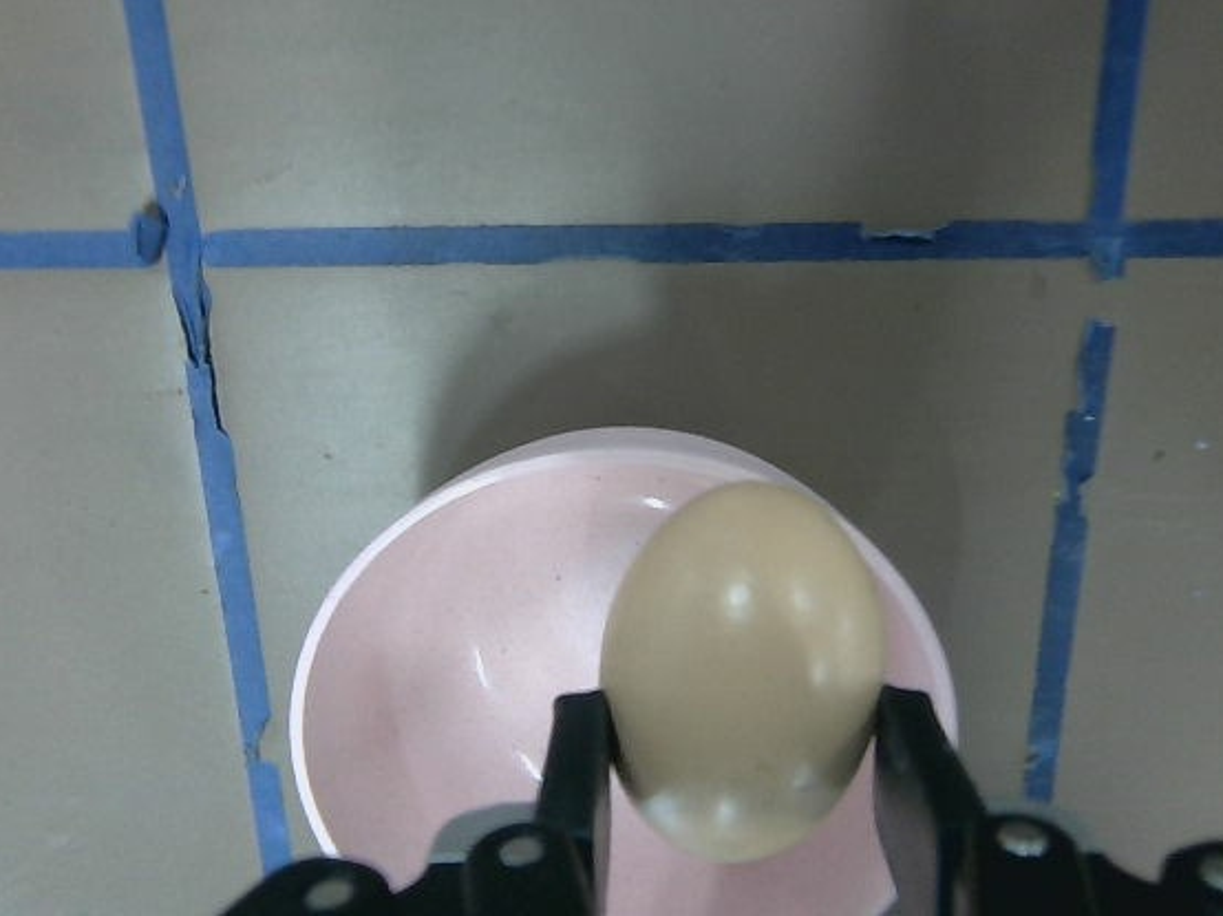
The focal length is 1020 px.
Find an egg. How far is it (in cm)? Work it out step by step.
Position in the image: (745, 630)
Edge pixels: (742, 484), (742, 859)
Span in pixels = 859 - 484 = 375 px
True span ~ 5.4 cm
Depth = focal length * true span / span in pixels = 1020 * 5.4 / 375 = 14.7 cm
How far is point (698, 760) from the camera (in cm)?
14.4
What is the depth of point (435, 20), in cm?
24.8
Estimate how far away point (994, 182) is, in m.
0.26
